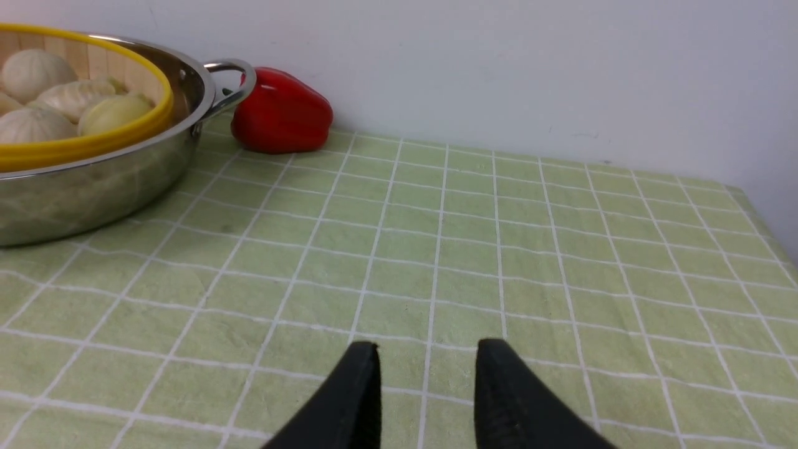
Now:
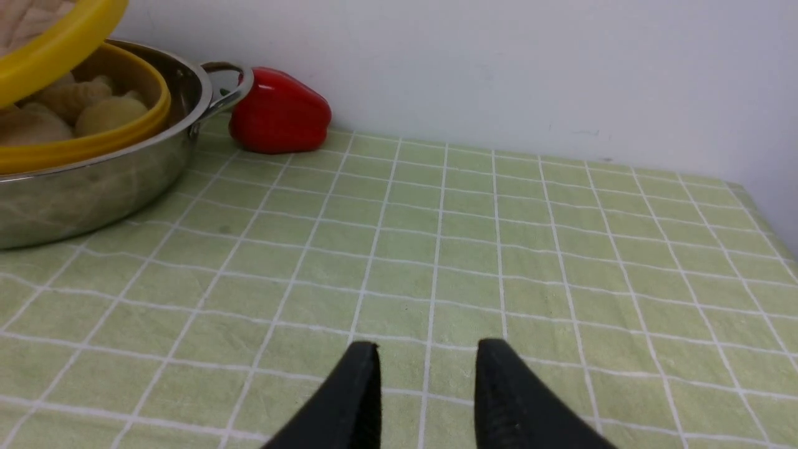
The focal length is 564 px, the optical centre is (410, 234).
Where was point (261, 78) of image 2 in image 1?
[263, 78]
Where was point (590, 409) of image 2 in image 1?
[588, 409]
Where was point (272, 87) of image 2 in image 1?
[274, 87]
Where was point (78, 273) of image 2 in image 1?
[81, 271]
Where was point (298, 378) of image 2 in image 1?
[299, 376]
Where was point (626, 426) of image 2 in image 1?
[625, 426]
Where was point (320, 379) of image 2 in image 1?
[321, 378]
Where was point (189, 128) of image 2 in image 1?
[192, 128]
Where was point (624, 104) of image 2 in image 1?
[624, 107]
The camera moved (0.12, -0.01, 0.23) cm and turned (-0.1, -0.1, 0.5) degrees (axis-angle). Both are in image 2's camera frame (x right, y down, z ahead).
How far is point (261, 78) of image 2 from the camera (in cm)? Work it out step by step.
Same point in image 1: (263, 78)
Lens distortion: small
Corrected for the turn = (263, 78) rotated by (0.1, 0.1, -0.5) degrees = (263, 78)
Disparity in x = 263 - 261 = 2 px, too small to triangulate
Depth ≈ 50.5 cm
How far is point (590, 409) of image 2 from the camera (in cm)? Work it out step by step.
Same point in image 1: (588, 409)
Lens distortion: small
Corrected for the turn = (588, 409) rotated by (0.1, 0.1, -0.5) degrees = (591, 406)
Disparity in y = 406 - 409 = -3 px, too small to triangulate
Depth ≈ 31.4 cm
